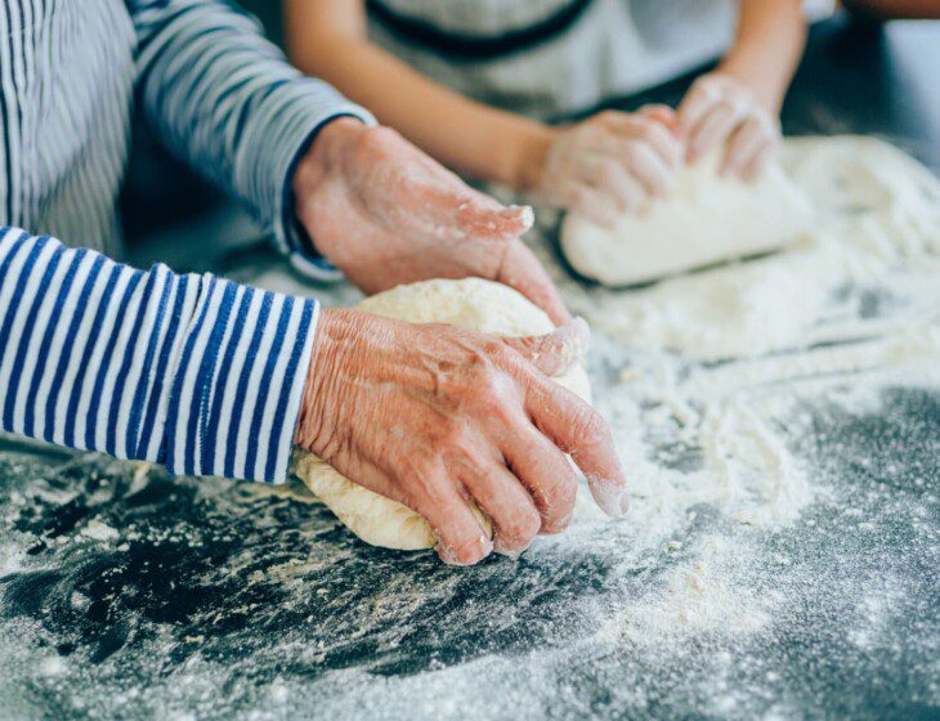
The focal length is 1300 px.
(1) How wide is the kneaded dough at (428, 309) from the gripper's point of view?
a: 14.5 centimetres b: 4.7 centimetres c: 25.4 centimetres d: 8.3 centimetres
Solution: a
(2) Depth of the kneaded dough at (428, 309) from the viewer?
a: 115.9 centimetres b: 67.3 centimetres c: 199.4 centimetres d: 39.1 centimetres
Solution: b
